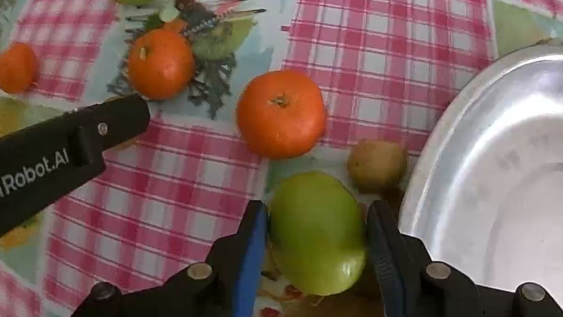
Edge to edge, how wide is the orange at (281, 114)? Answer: approx. 37mm
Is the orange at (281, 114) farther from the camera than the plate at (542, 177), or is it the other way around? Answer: the plate
